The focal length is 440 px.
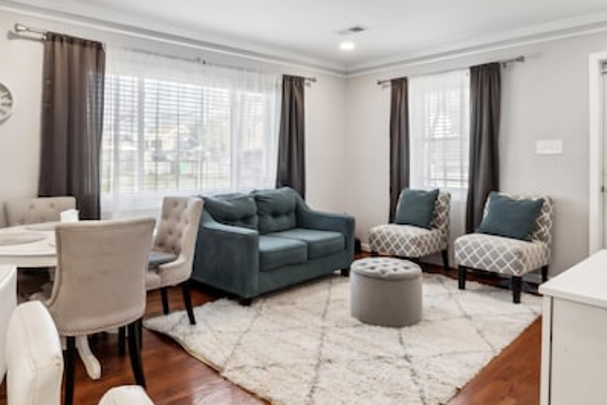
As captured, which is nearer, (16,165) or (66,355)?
(66,355)

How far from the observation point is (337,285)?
4.36m

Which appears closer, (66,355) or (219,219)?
(66,355)

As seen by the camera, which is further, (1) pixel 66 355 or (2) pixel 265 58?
(2) pixel 265 58

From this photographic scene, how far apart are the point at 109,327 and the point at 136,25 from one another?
9.11 feet

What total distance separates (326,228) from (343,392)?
2.31 m

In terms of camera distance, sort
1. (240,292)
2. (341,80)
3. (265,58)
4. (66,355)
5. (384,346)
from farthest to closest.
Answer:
(341,80) → (265,58) → (240,292) → (384,346) → (66,355)

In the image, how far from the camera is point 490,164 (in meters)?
4.57

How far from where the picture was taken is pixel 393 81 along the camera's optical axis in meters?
5.26

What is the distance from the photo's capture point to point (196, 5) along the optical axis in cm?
345

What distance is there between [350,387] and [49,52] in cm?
324

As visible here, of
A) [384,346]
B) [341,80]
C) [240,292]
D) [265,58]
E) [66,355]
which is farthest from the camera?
[341,80]

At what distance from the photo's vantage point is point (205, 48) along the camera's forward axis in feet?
14.2

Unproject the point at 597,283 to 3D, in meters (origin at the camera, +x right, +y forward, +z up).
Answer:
(0.90, 1.45, -0.24)

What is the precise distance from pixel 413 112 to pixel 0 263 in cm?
437

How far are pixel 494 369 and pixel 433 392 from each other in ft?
1.80

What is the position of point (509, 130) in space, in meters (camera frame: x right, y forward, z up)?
(2.07, 4.54, 0.75)

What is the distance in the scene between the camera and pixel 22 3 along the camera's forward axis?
3077mm

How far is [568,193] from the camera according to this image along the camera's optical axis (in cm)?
422

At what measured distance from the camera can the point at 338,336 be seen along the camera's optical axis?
10.2ft

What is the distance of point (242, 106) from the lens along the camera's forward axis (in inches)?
186

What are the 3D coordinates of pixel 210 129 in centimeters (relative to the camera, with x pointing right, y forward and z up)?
(-99, 445, 78)

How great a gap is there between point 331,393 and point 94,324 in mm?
1265
